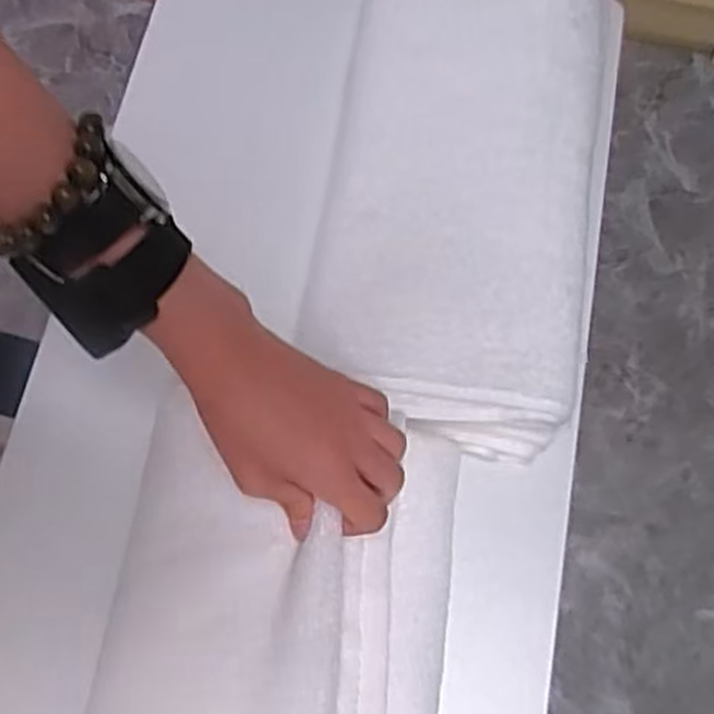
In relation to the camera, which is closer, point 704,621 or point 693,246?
point 704,621

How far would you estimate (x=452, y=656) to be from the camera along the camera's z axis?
21.60 inches

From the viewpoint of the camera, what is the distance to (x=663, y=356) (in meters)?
1.367

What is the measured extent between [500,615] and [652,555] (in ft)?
2.687

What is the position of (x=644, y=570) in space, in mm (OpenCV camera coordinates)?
(438, 325, 1273)

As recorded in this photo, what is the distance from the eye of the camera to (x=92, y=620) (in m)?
0.568

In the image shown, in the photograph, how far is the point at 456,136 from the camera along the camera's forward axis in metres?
0.580

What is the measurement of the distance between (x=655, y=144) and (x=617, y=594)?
0.793 meters

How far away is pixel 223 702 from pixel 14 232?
0.264 meters

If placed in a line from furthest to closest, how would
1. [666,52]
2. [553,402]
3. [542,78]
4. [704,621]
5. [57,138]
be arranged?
1. [666,52]
2. [704,621]
3. [542,78]
4. [553,402]
5. [57,138]

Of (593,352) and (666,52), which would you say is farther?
(666,52)

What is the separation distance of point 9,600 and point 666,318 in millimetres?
1147

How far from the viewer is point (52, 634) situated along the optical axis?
1.854ft

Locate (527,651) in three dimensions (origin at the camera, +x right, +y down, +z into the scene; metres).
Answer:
(0.111, 0.192, 0.546)

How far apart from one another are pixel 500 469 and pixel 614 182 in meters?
1.047

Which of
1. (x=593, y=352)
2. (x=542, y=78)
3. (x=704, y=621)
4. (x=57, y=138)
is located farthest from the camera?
(x=593, y=352)

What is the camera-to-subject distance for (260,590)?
18.24 inches

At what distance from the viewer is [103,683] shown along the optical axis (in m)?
0.453

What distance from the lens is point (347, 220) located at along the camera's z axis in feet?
1.879

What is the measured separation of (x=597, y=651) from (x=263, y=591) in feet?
3.101

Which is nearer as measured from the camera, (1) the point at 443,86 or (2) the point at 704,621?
(1) the point at 443,86

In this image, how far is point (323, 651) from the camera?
44.8cm

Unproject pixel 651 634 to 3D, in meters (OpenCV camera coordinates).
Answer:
(0.439, 0.413, 1.249)
